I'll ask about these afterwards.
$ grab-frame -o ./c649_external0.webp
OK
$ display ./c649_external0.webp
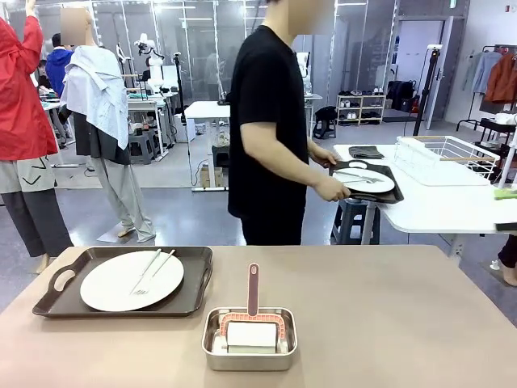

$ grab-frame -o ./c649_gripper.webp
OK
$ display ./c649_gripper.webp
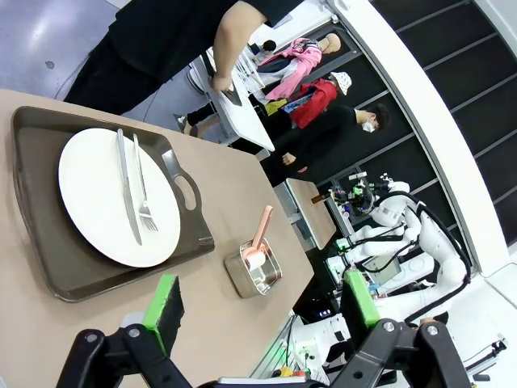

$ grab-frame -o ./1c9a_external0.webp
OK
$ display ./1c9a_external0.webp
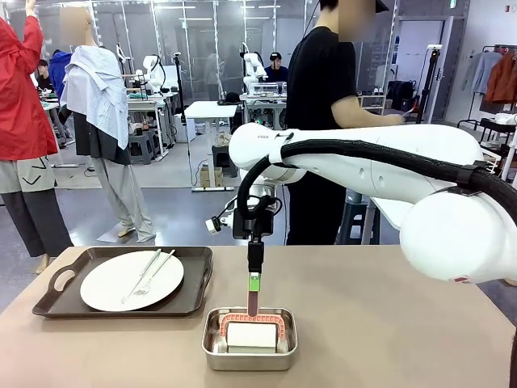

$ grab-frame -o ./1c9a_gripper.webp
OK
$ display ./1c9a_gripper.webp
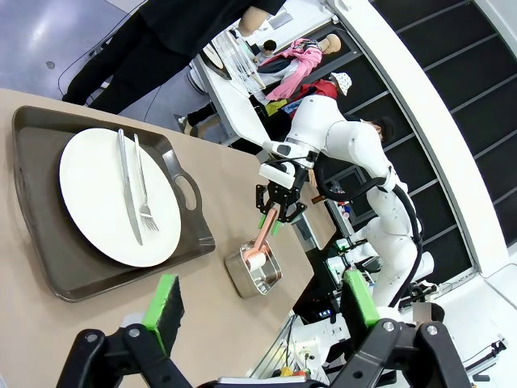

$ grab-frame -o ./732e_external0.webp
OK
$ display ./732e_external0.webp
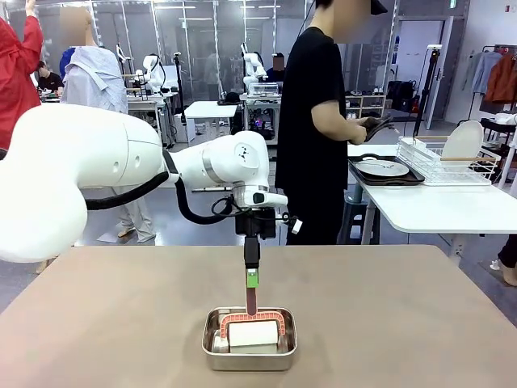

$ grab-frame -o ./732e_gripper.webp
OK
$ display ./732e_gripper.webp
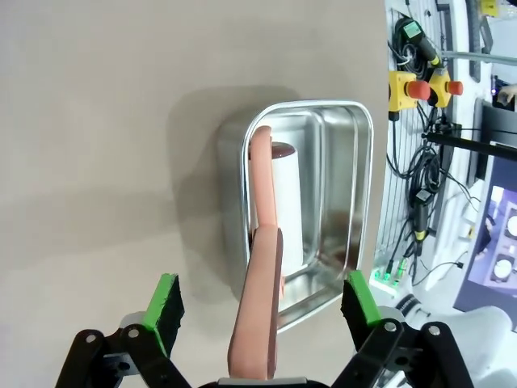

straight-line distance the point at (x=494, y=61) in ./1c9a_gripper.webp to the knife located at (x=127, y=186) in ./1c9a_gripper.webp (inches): 184.7
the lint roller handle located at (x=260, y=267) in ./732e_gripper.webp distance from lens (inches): 5.9
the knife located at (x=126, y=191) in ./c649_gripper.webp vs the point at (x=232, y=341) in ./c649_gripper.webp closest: knife located at (x=126, y=191) in ./c649_gripper.webp
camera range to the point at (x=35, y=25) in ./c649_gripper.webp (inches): 52.3
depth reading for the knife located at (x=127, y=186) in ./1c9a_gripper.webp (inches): 18.4
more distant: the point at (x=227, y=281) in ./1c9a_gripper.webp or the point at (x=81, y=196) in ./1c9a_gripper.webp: point at (x=227, y=281) in ./1c9a_gripper.webp
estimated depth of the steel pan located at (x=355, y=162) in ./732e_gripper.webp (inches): 9.7
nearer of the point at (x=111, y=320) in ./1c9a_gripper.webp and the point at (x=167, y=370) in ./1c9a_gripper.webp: point at (x=167, y=370) in ./1c9a_gripper.webp
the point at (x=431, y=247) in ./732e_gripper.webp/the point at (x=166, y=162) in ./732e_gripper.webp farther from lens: point at (x=431, y=247) in ./732e_gripper.webp
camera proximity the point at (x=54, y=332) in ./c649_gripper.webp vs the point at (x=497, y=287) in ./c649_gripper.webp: point at (x=54, y=332) in ./c649_gripper.webp
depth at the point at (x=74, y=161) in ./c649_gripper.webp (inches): 14.9
